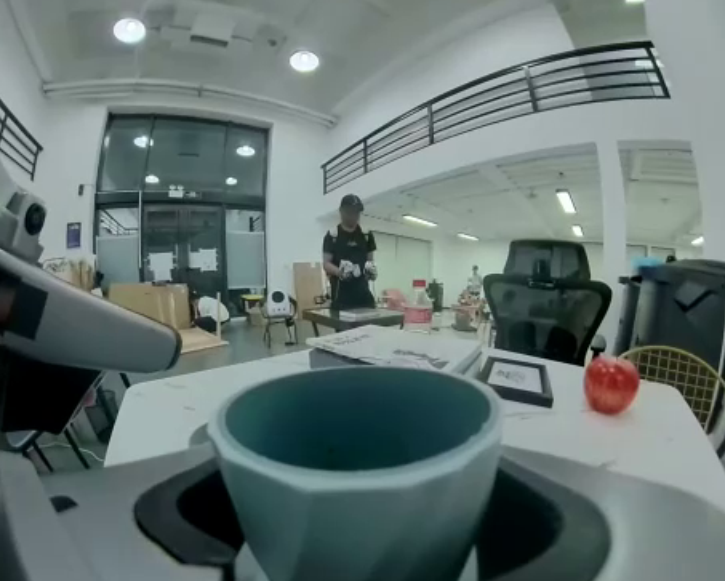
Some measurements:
1. the depth at point column 402, row 106, in m?
3.79
2. the camera and point column 312, row 196 more than 10 metres apart? Answer yes or no.
no
3. Length of the straight line joining point column 484, row 223 and point column 402, row 106, in m?
3.15
4. Please tell me the depth of point column 309, row 268 as seen from the camera. Measure in m.
5.44
5. I want to know how far point column 149, row 279 is from the camera. Measure in m.
3.74
6. Which is more close to camera, point column 338, row 340 or point column 484, row 223?
point column 338, row 340
7. the camera and point column 384, row 314 less than 3.7 metres apart? Answer yes or no.
yes
